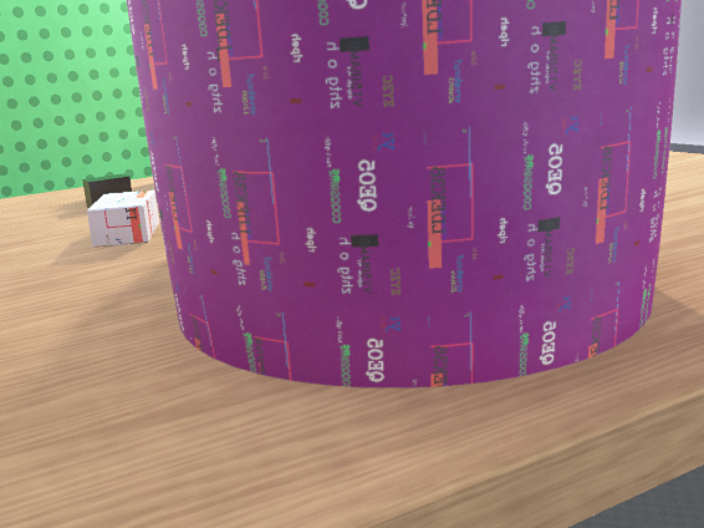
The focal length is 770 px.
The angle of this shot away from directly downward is 74 degrees.
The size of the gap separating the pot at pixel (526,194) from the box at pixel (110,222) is 0.097 meters.
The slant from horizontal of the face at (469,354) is 87 degrees.
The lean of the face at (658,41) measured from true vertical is 0 degrees.
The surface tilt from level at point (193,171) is 89 degrees.
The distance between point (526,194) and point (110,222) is 0.310 meters.
